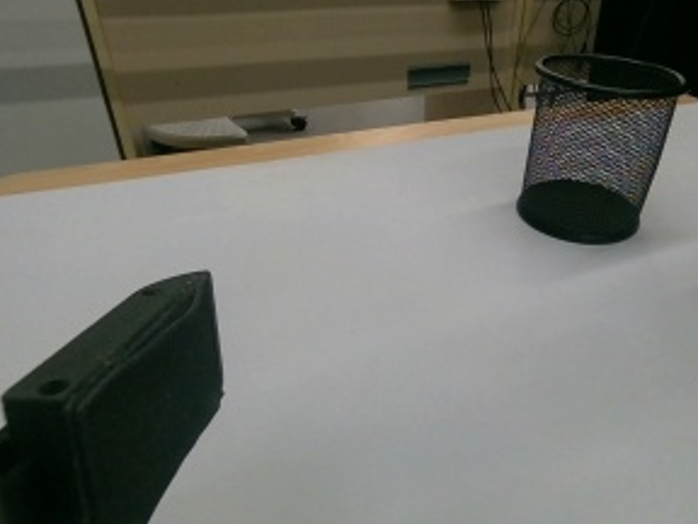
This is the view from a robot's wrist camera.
**Question:** Compute the depth of the point at x=287, y=493 in camera coordinates.
1) 0.9 ft
2) 0.6 ft
3) 0.4 ft
**Answer:** 2

**Question:** Compute the depth of the point at x=468, y=98 in camera coordinates.
1) 9.7 ft
2) 3.1 ft
3) 5.5 ft
**Answer:** 3

**Question:** Compute the depth of the point at x=241, y=122 in camera coordinates.
1) 1.9 ft
2) 3.7 ft
3) 7.2 ft
4) 1.0 ft
**Answer:** 3

**Question:** Compute the depth of the point at x=604, y=391 in camera coordinates.
1) 1.2 ft
2) 0.7 ft
**Answer:** 2

**Question:** Compute the depth of the point at x=122, y=115 in camera coordinates.
1) 4.4 ft
2) 8.0 ft
**Answer:** 1

**Question:** Compute the depth of the point at x=204, y=103 in camera coordinates.
1) 7.5 ft
2) 11.9 ft
3) 4.7 ft
4) 2.9 ft
**Answer:** 3

